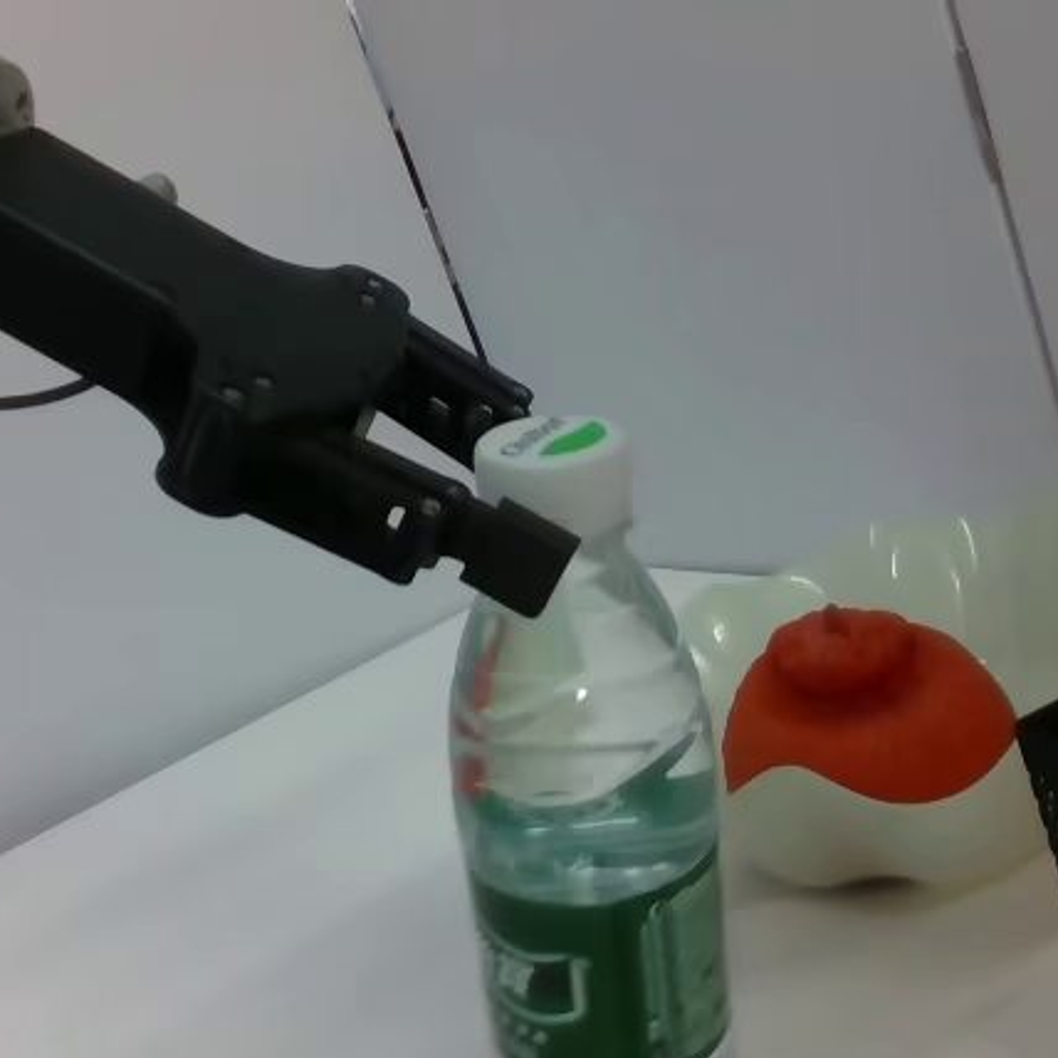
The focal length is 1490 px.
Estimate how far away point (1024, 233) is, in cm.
53.7
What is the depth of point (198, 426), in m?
0.291
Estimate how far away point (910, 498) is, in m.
0.648
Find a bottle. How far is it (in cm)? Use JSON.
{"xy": [592, 893], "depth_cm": 33.5}
